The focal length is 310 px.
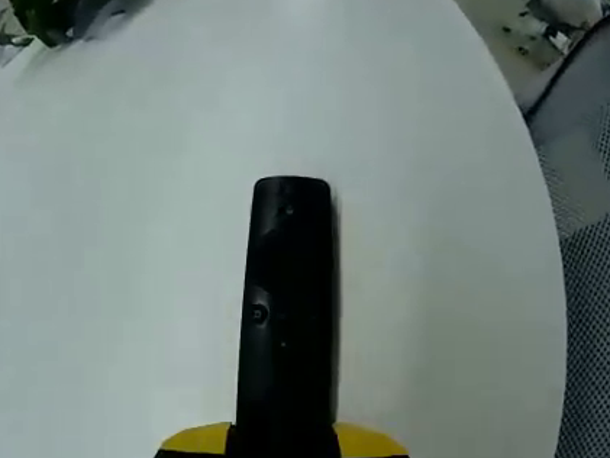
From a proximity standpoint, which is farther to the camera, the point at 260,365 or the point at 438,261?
the point at 438,261

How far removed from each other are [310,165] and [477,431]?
0.169 meters

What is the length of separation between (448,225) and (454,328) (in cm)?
5.5

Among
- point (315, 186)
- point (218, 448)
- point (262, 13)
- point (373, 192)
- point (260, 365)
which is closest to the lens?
point (218, 448)

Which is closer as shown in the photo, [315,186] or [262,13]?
[315,186]

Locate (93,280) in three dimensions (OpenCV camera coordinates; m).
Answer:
(-0.129, 0.028, 0.154)

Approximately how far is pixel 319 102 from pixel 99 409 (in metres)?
0.235

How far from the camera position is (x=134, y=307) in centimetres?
14.5

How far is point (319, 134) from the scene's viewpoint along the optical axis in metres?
0.182

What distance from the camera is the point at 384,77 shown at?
20.3cm

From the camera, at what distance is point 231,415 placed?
0.399 ft

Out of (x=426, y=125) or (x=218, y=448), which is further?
(x=426, y=125)

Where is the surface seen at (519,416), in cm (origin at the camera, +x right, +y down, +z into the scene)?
(11.7, 9.2, 10.9)

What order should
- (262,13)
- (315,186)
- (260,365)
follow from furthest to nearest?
(262,13), (315,186), (260,365)

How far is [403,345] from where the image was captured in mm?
131

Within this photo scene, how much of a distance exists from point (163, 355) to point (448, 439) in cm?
15.1

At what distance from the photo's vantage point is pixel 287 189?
5.39 inches

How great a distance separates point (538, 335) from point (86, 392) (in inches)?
10.28

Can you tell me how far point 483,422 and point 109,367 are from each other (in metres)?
0.203

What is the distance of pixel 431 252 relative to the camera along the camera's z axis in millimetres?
148

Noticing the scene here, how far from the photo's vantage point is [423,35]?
23.1cm

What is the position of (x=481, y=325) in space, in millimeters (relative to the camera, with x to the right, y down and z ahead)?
(91, 45, 131)

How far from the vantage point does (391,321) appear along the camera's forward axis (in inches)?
5.36
